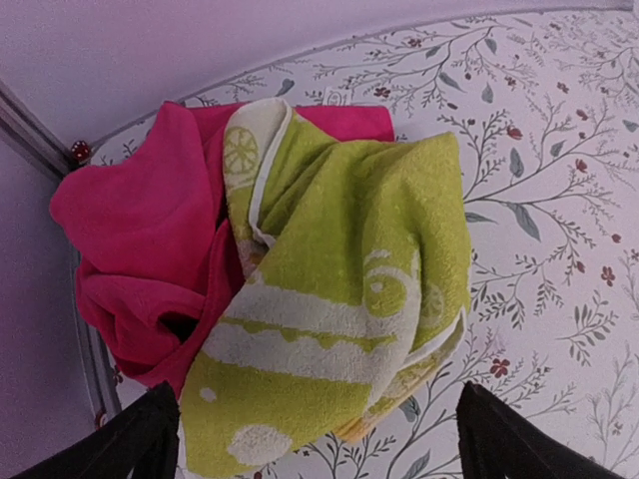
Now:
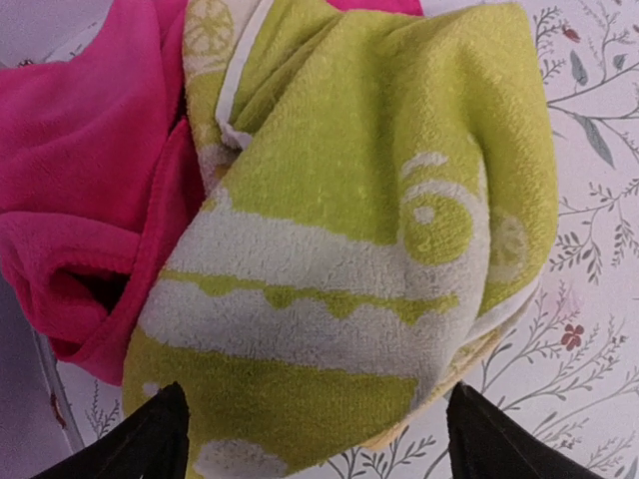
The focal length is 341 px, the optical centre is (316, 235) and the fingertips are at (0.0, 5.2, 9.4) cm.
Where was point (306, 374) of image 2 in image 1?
[305, 382]
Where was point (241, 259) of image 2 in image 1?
[268, 312]
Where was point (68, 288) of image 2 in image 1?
[162, 326]
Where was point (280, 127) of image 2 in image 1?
[291, 236]
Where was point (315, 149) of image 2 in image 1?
[312, 248]
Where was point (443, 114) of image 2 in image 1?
[389, 225]
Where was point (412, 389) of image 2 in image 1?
[369, 391]
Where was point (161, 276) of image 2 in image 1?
[220, 321]
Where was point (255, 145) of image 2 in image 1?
[276, 246]
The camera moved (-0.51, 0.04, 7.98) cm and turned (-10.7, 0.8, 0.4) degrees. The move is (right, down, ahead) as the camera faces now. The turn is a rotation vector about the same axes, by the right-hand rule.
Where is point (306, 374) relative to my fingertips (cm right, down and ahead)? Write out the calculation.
Same point in image 1: (305, 382)
Lens distortion: too large to triangulate
Depth ≈ 10.5 cm
Right of the camera ≈ -0.3 cm
Down from the camera ≈ 4.6 cm
From the fingertips = (right, down, depth) − fingertips = (-0.3, 4.6, 10.5) − (0.0, 5.2, 9.4) = (-0.3, -0.6, 1.1) cm
Would closing now pinch that exact spot? maybe
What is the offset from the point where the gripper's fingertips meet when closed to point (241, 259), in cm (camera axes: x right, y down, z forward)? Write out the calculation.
Same point in image 1: (268, 312)
Lens distortion: small
With the camera's turn undone = (268, 312) rotated by (10.7, -0.8, -0.4) degrees = (265, 247)
Parallax in x = 265 − 241 = 24 px
Pixels from centre = 265 − 316 = -51 px
Depth = (focal length × move right − pixels from centre × move ahead) ÷ parallax = (341 × (-0.51) − (-51) × 7.98) ÷ 24 = (-173.91 − (-406.98)) ÷ 24 = 233.07 ÷ 24 = 9.7 cm
Right of the camera = (x − centre x) × depth ÷ focal length = (241 − 316) × 9.7 ÷ 341 = -2.1 cm
Down from the camera = (y − centre y) × depth ÷ focal length = (259 − 235) × 9.7 ÷ 341 = 0.7 cm
From the fingertips = (right, down, depth) − fingertips = (-2.1, 0.7, 9.7) − (0.0, 5.2, 9.4) = (-2.1, -4.5, 0.3) cm
Would closing now pinch that exact spot? no
